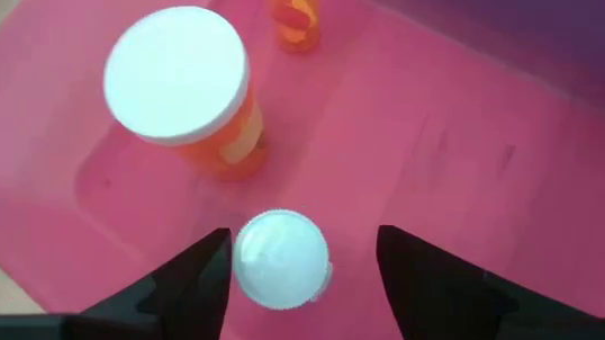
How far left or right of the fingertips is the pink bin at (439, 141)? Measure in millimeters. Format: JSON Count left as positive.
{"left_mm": -67}
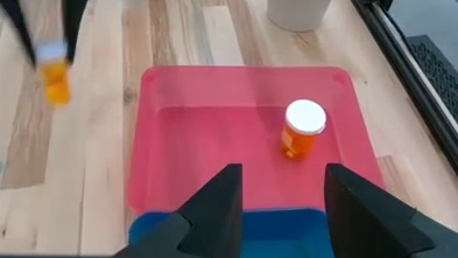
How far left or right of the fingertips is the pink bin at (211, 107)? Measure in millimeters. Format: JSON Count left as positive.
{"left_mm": 55}
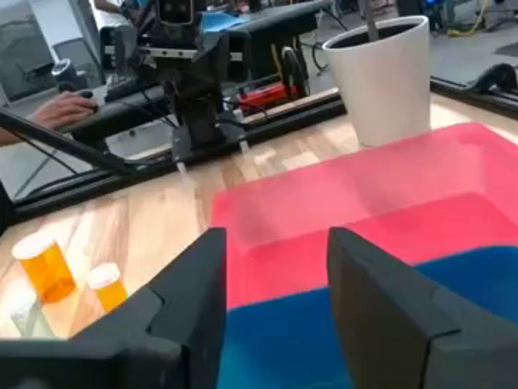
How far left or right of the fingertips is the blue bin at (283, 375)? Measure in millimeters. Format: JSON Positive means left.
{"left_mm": -27}
